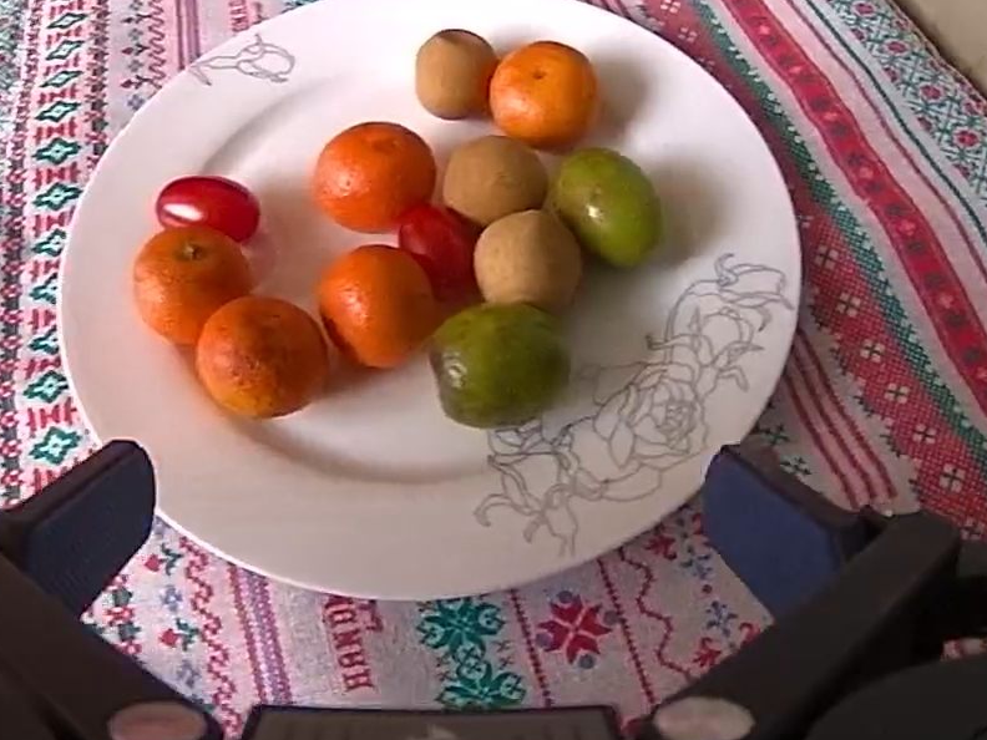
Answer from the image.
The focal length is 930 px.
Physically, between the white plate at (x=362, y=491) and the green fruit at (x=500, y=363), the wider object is the white plate.
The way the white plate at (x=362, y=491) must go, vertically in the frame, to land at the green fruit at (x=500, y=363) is up.
